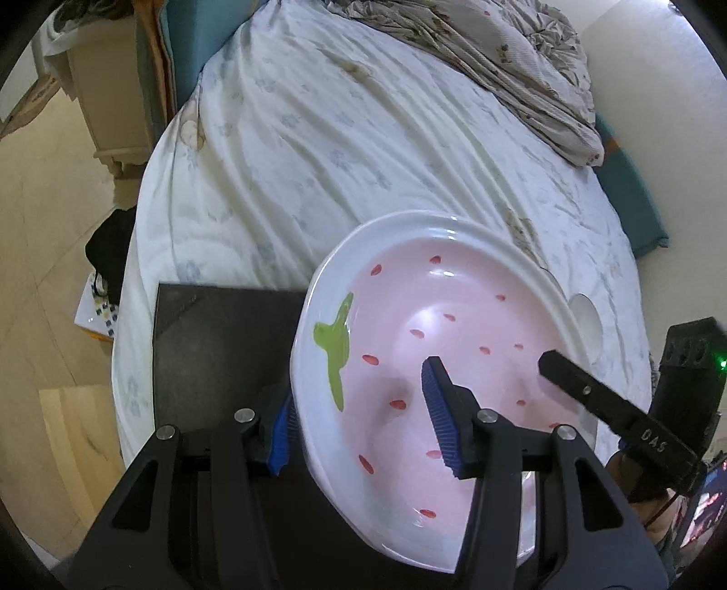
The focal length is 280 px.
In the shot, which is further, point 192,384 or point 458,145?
point 458,145

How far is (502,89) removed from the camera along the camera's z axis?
615 mm

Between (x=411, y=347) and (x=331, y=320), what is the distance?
0.160ft

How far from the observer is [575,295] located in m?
0.34

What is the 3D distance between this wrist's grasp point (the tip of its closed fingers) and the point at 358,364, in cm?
1.2

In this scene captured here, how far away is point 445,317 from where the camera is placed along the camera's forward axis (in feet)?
0.49

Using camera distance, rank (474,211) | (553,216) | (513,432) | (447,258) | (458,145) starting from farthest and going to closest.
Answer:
(553,216) > (458,145) > (474,211) > (447,258) > (513,432)

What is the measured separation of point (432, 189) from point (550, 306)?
0.827ft

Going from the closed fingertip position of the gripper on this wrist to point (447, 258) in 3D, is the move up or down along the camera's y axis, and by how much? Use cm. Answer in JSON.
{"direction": "up", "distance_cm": 5.3}

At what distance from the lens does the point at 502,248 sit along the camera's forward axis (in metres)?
0.15

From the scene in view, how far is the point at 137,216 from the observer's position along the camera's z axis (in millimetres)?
189

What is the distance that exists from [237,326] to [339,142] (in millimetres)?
248

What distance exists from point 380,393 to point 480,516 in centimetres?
8.3

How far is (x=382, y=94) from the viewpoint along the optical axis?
0.37m

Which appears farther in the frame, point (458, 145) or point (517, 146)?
point (517, 146)

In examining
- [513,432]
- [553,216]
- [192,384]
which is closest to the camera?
[513,432]

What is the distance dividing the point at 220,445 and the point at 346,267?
8.4 centimetres

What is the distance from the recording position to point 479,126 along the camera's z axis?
0.47 metres

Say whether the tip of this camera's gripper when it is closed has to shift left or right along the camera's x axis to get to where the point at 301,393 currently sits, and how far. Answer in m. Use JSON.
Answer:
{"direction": "left", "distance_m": 0.021}

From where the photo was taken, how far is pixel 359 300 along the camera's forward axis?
4.88 inches

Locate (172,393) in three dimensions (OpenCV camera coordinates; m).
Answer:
(-0.151, 0.080, 0.171)

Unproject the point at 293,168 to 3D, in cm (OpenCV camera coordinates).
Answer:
(-7.8, -13.4, 27.6)

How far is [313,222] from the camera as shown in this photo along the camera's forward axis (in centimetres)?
26.9

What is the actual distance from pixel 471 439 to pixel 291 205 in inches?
10.07

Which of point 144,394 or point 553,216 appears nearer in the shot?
point 144,394

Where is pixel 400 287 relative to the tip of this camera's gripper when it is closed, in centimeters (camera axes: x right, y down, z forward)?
(1.8, -3.7, 1.0)

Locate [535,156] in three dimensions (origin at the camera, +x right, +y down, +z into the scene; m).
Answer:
(0.425, -0.338, 0.548)
